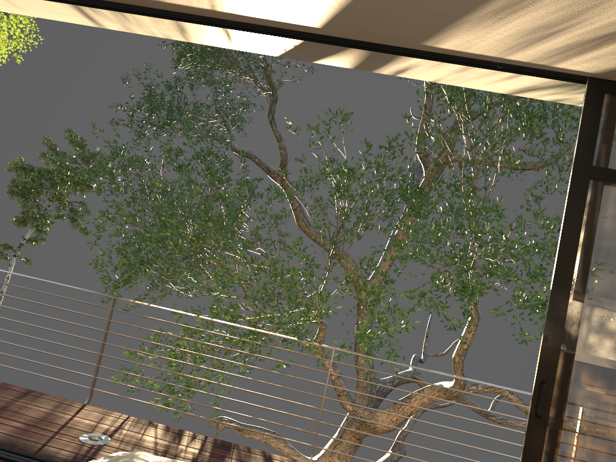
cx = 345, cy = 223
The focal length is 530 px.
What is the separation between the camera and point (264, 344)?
3716mm

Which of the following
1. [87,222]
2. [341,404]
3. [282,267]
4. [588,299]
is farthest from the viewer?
[341,404]

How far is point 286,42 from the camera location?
3116 mm

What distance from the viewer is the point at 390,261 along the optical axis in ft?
38.6

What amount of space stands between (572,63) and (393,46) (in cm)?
86

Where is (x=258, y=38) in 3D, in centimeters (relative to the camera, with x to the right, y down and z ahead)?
(-51, -109, 315)

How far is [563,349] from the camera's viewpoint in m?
2.48

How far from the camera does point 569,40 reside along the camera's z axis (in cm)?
214

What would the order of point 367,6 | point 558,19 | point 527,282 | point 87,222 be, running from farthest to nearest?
point 87,222 → point 527,282 → point 367,6 → point 558,19

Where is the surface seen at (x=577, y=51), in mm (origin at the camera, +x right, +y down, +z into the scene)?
(989, -729, 2259)

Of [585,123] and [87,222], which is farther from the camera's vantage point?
[87,222]

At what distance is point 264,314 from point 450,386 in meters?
4.78

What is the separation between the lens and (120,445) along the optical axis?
10.4ft

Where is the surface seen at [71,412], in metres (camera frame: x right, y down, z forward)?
(-1.82, 1.26, 3.53)

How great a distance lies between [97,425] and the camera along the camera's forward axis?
3.41m

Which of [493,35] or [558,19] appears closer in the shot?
[558,19]

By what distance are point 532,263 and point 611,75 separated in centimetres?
525

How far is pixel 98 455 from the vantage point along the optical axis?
2.99 meters

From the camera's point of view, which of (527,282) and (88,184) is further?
(88,184)

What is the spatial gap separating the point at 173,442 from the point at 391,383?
29.1 feet

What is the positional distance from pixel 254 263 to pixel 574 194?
5803 mm

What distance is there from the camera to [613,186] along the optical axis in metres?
2.54

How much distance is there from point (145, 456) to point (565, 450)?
1.83 m
